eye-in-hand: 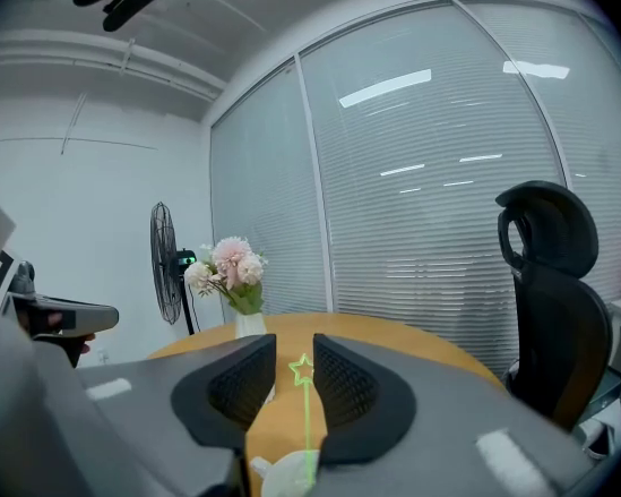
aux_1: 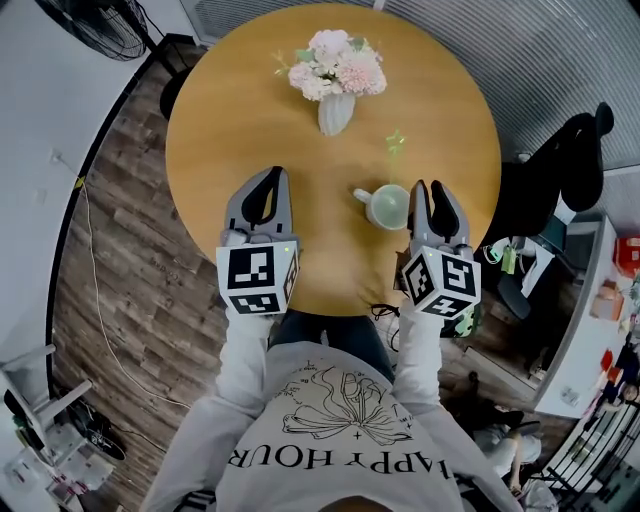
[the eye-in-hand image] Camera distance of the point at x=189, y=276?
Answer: 0.228 metres.
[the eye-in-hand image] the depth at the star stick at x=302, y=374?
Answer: 0.394 metres.
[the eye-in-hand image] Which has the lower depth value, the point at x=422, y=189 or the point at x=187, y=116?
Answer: The point at x=422, y=189.
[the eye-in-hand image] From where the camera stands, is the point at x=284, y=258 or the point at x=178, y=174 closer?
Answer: The point at x=284, y=258.
